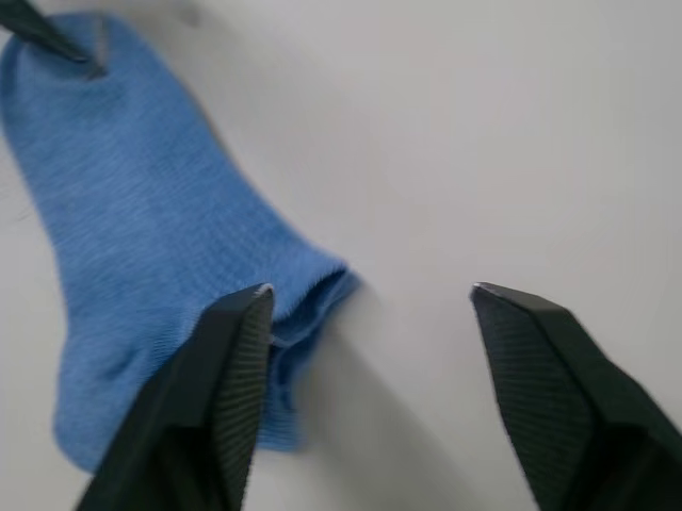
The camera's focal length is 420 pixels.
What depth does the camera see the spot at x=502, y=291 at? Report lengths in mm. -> Around 91 mm.
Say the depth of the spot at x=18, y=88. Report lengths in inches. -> Around 7.4 in.
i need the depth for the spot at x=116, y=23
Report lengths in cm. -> Around 19.4 cm.
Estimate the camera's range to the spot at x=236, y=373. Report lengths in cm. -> Around 6.9 cm.
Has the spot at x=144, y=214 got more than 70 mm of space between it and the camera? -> Yes.
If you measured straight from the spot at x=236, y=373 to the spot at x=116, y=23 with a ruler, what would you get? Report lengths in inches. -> Around 7.9 in.
